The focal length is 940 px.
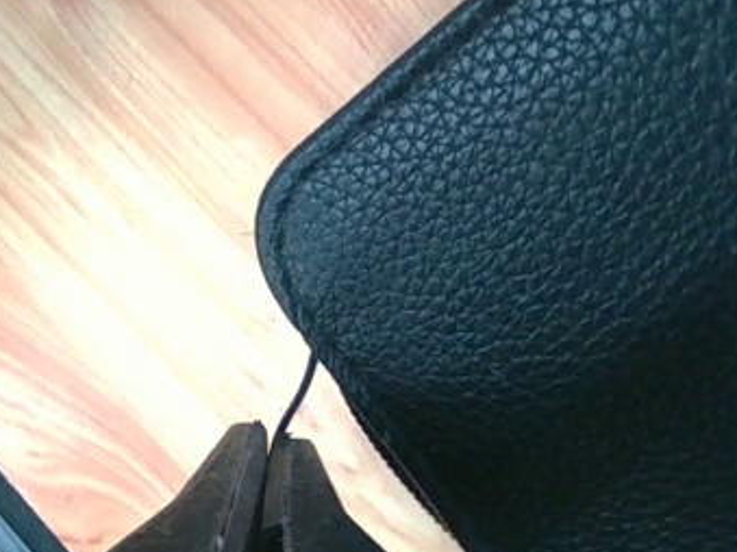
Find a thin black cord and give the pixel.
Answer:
(301,392)

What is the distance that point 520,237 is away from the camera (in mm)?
129

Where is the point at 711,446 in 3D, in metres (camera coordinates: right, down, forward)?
(0.046, 0.023, 0.126)

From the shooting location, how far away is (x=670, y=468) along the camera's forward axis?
129 millimetres

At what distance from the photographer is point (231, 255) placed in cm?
17.9

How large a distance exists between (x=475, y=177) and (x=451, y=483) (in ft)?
0.155

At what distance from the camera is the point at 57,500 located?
8.54 inches

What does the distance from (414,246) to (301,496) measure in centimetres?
4.2

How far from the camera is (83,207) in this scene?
0.637 ft

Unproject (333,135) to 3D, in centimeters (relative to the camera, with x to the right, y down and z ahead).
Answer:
(-0.5, -2.0, 13.6)

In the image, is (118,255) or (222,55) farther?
(118,255)

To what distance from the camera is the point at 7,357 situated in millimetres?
215

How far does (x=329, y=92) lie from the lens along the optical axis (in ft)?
0.532

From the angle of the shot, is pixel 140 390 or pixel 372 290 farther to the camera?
pixel 140 390

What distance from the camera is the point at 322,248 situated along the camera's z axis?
14.0 cm

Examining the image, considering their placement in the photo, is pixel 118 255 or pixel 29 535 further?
pixel 29 535

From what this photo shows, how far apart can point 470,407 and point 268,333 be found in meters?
0.054
